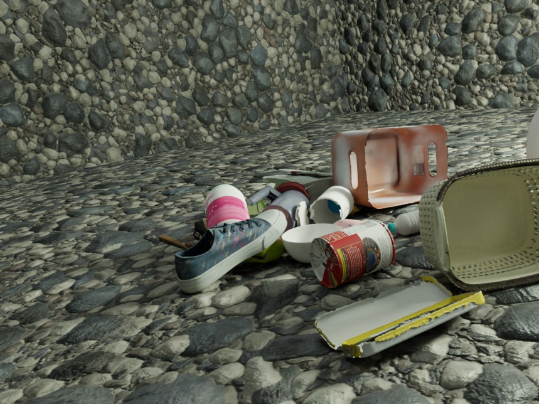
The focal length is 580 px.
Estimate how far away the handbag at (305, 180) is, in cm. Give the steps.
Opposite edges: (262, 178), (332, 184)
Real size ≈ 18.0 cm
Size in the image = √((332 - 262)² + (184 - 178)²) = 70 px
Distance = focal length · real size / size in the image = 580 · 18.0 / 70 = 149.1 cm
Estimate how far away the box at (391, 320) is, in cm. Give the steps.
Opposite edges: (331, 347), (481, 291)
Real size ≈ 21.3 cm
Size in the image = √((481 - 331)² + (347 - 291)²) = 160 px
Distance = focal length · real size / size in the image = 580 · 21.3 / 160 = 77.2 cm
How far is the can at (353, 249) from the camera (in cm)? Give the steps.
Opposite edges: (312, 268), (393, 236)
Real size ≈ 14.4 cm
Size in the image = √((393 - 312)² + (268 - 236)²) = 87 px
Distance = focal length · real size / size in the image = 580 · 14.4 / 87 = 96.0 cm
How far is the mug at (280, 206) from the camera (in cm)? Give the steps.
Opposite edges: (247, 203), (309, 203)
Real size ≈ 13.8 cm
Size in the image = 309 - 247 = 62 px
Distance = focal length · real size / size in the image = 580 · 13.8 / 62 = 129.1 cm
